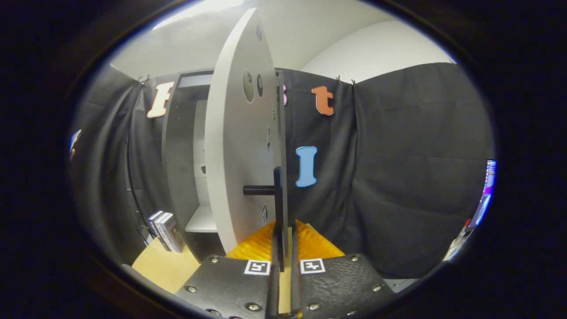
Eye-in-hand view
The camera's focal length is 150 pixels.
Depth to the grey cabinet near (179, 155), please. (Unit: centimeters) Reply in plain English.
=> Its depth is about 43.4 centimetres.
How far from the camera would you say the white shelf near (201, 219) is in centimeters? Reply in plain English.
=> Depth: 44.5 centimetres.
From the camera, how far is the spot at (188, 178) in centimeters? Reply in plain English.
=> It's about 50.7 centimetres away.
Distance of the spot at (370, 74) from the lens in centimeters? Reply in plain English.
=> It's roughly 86.0 centimetres from the lens.
Depth estimate for the spot at (198, 126), please. (Unit: centimeters) Reply in plain English.
=> Its depth is about 59.6 centimetres.
which is deeper the spot at (348, 65) or the spot at (201, 177)
Reply in plain English.
=> That's the spot at (348, 65).
